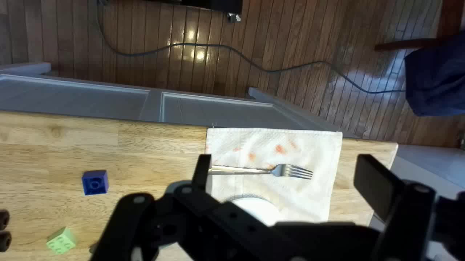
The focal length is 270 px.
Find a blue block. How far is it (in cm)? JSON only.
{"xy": [94, 178], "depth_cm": 41.8}
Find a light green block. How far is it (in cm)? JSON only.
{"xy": [62, 240], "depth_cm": 43.9}
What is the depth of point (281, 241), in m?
0.077
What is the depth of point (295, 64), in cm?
143.7
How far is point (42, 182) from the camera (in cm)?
42.2
